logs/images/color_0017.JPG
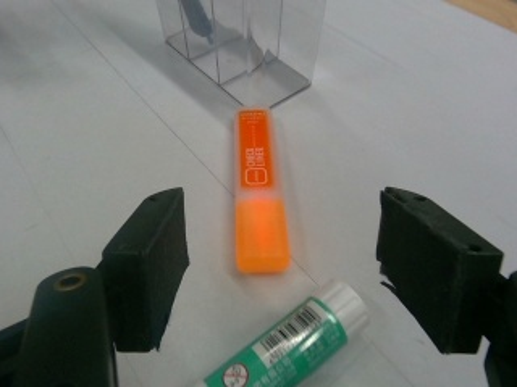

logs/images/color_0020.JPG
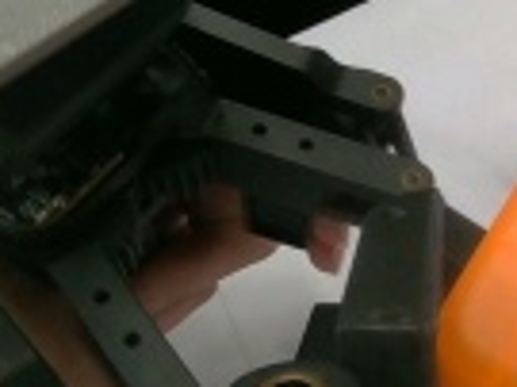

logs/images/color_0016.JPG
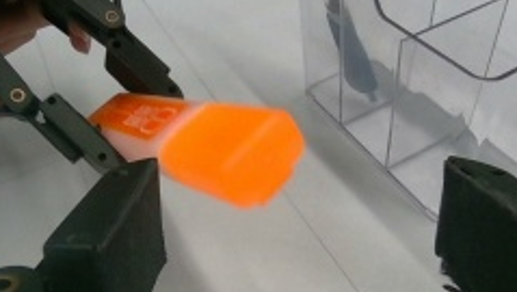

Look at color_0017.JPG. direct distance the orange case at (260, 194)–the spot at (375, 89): 141mm.
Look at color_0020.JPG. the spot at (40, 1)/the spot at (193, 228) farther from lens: The spot at (193, 228).
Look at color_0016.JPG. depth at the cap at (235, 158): 120mm.
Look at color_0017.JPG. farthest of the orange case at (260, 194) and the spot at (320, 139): The spot at (320, 139).
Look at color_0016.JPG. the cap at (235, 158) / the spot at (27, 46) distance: 326mm.
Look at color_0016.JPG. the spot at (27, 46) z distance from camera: 379mm.
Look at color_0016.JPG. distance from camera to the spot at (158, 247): 98mm.
